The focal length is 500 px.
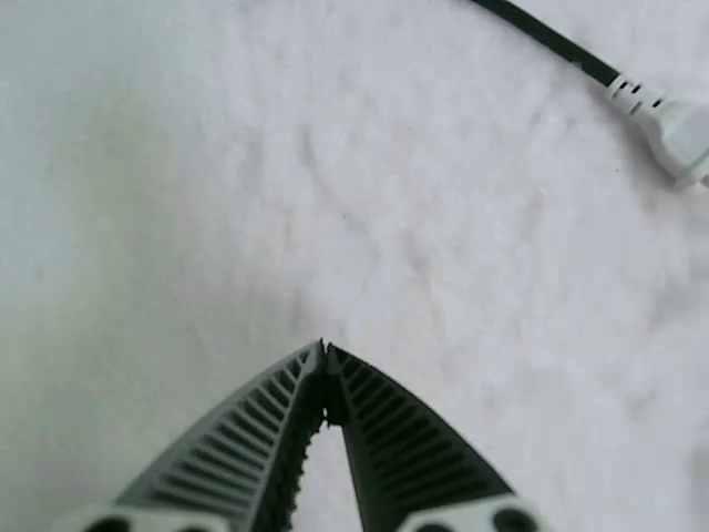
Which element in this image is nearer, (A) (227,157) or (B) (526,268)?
(B) (526,268)

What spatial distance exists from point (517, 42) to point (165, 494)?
16.0 centimetres

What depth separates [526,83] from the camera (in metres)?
0.161

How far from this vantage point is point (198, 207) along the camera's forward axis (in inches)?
7.00

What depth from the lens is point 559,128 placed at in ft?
0.517

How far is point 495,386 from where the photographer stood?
0.154 m

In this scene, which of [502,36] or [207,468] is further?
[502,36]

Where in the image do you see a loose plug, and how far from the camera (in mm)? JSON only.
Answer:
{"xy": [670, 126], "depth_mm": 142}

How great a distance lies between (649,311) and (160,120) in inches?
6.92

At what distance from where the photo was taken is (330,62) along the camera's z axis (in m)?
0.174

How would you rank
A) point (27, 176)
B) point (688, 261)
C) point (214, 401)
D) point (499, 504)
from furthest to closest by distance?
point (27, 176) > point (214, 401) > point (688, 261) > point (499, 504)

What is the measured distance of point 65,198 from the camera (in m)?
0.189

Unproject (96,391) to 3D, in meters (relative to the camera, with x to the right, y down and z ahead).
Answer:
(-0.092, 0.044, 0.179)

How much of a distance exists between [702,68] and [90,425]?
0.763 ft

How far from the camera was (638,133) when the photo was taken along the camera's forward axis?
0.502 ft

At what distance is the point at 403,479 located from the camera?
8.8 centimetres

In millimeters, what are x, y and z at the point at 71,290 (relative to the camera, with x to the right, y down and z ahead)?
(-104, 9, 184)

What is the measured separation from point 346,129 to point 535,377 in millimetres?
101
